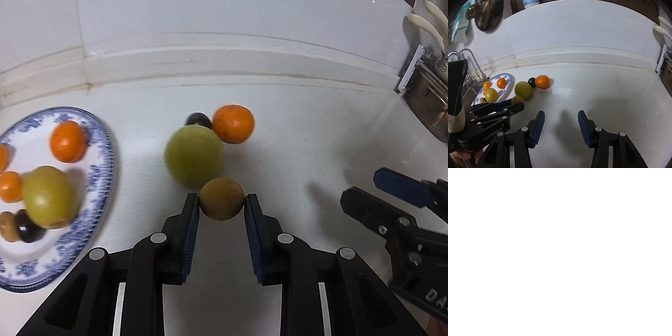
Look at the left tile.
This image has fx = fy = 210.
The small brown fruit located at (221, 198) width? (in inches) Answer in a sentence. The real width of the small brown fruit located at (221, 198) is roughly 1.1 in.
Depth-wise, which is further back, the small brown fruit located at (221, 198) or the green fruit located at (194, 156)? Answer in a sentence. Of the small brown fruit located at (221, 198) and the green fruit located at (194, 156), the more distant from the viewpoint is the green fruit.
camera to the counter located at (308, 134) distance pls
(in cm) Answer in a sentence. The estimated depth of the counter located at (308, 134) from the camera is 23.9 cm.
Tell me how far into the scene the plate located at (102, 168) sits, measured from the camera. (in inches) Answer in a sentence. In camera coordinates, the plate located at (102, 168) has a depth of 6.3 in.
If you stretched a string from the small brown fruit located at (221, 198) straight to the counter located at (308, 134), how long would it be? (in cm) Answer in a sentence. The vector from the small brown fruit located at (221, 198) to the counter located at (308, 134) has a length of 16.9 cm.
